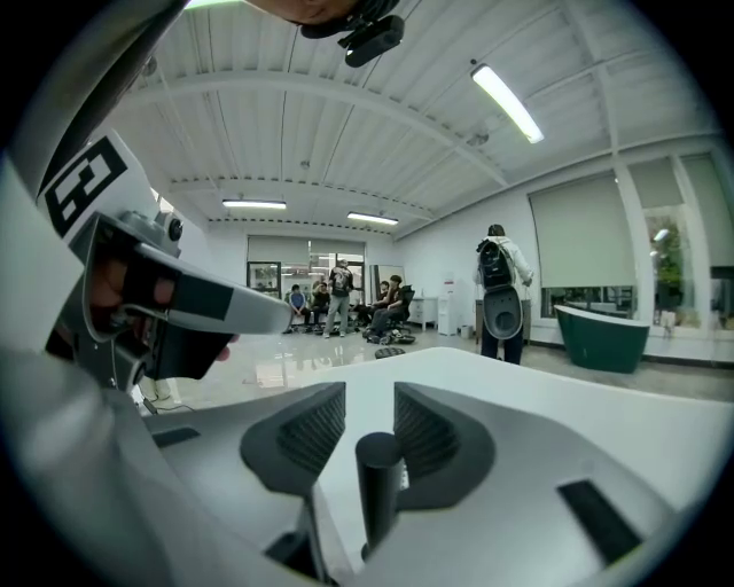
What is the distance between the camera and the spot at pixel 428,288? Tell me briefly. Roughly 4.43 m from the viewpoint.
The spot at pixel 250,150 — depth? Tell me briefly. Depth: 1.73 m.
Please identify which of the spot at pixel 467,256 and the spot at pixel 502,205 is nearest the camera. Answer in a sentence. The nearer one is the spot at pixel 502,205.
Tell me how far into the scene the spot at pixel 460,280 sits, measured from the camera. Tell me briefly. 3.53 m or so.
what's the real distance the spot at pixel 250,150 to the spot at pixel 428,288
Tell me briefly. roughly 4.61 m
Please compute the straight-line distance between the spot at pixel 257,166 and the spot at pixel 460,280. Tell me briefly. About 4.38 m, straight-line.
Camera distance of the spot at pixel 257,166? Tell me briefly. About 2.09 m.
